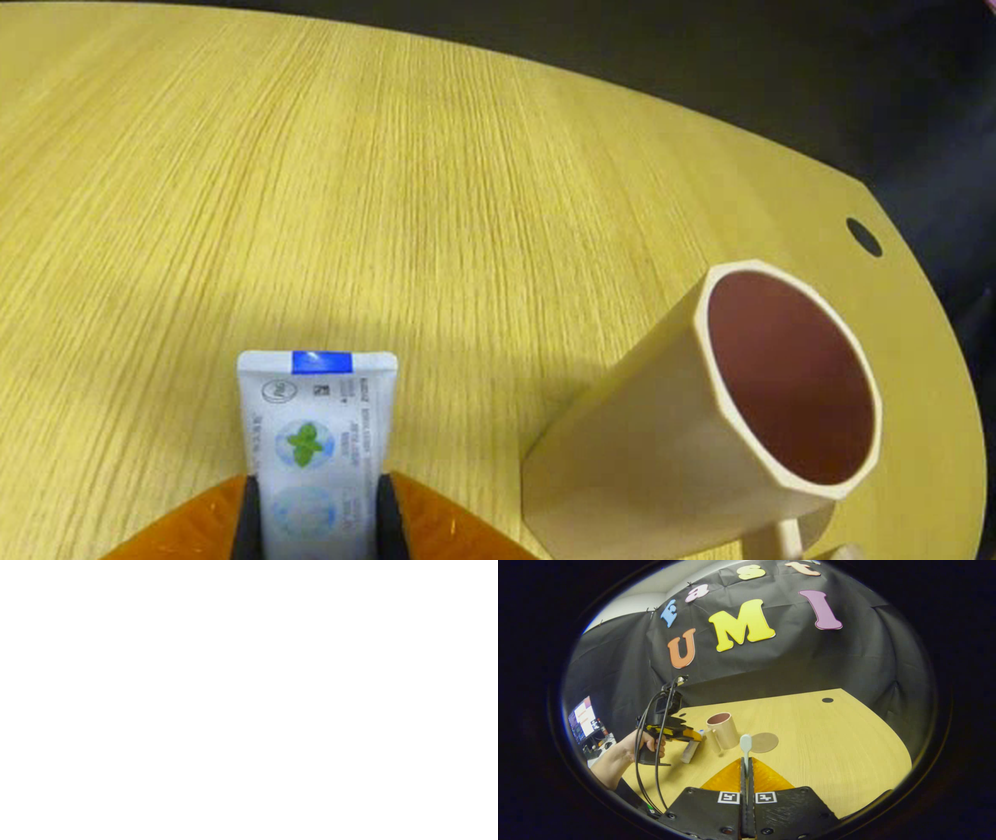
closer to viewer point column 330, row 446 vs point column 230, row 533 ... point column 230, row 533
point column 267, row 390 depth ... 11.8 cm
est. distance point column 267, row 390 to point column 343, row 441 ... 2.4 cm
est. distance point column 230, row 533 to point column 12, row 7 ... 64.4 cm
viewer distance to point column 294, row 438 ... 11.9 cm
